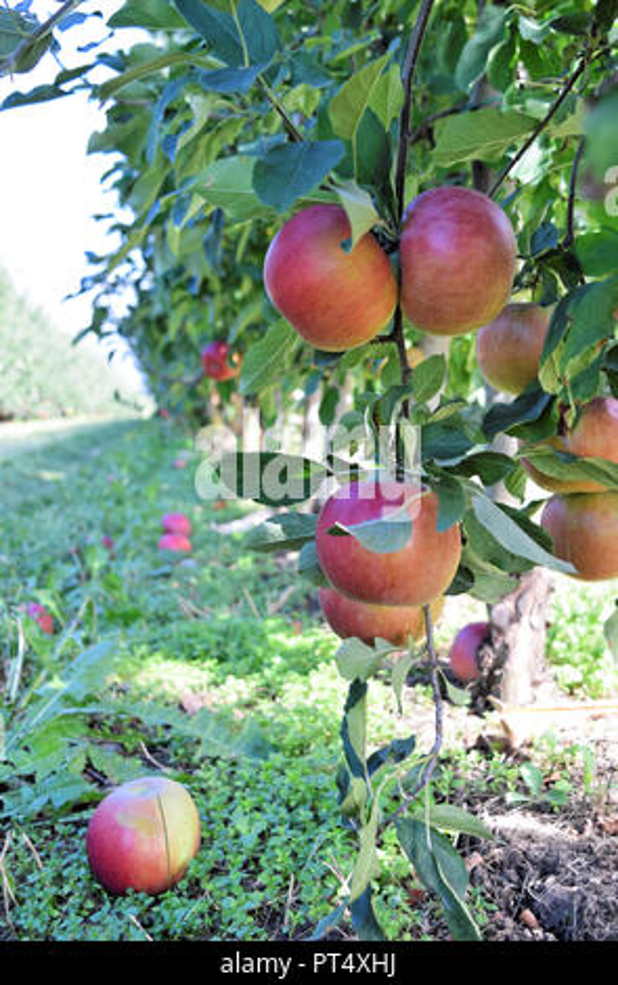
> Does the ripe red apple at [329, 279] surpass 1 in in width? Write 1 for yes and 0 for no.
1
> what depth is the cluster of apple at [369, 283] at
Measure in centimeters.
60.2 cm.
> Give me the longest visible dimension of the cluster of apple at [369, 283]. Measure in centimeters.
13.9 cm.
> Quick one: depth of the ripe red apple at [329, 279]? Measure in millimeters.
590 mm.
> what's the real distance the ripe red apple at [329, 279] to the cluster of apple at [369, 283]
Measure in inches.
1.0 in.
